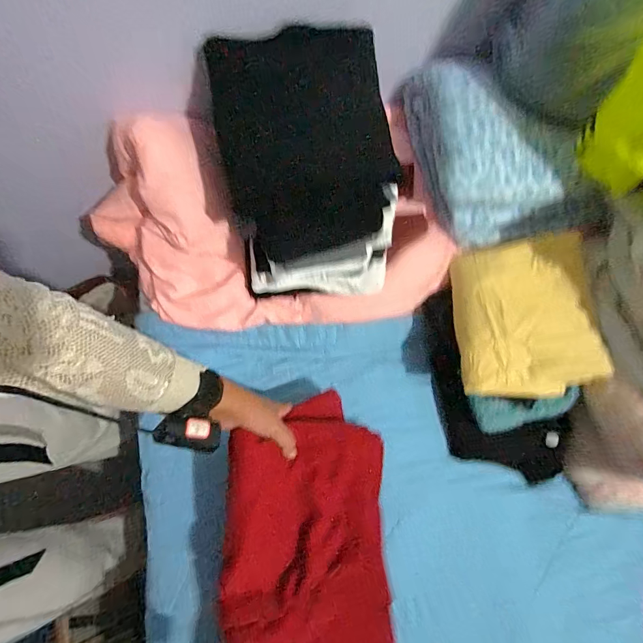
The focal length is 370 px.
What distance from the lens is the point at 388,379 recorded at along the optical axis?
67.4cm

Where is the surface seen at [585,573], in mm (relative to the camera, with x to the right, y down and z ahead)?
(419, 399, 583)

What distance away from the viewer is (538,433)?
593 mm

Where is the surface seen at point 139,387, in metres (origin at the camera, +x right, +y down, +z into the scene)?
(-0.187, 0.068, 0.380)

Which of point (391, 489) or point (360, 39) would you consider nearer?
point (360, 39)

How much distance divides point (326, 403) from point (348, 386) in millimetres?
119

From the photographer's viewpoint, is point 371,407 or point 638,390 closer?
point 638,390

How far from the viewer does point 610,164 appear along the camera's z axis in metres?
0.516

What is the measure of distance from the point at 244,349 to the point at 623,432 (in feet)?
1.953

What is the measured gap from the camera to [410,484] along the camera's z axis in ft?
2.088

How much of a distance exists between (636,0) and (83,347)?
31.19 inches

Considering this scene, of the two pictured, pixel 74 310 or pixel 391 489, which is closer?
pixel 74 310

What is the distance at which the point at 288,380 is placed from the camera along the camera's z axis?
26.50 inches

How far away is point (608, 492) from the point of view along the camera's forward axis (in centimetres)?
58.3

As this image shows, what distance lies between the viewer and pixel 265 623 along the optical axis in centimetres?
45.6

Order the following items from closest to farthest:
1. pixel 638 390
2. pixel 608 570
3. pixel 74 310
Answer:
pixel 74 310 → pixel 638 390 → pixel 608 570

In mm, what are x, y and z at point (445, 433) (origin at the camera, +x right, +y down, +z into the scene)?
(219, 198, 650)

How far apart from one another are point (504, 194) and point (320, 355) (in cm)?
40.5

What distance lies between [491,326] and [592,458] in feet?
0.803

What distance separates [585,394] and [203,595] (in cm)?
64.0

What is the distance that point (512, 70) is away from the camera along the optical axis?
1.924 ft

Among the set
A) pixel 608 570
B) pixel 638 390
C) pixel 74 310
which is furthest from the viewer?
pixel 608 570

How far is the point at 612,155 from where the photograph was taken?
1.682 feet
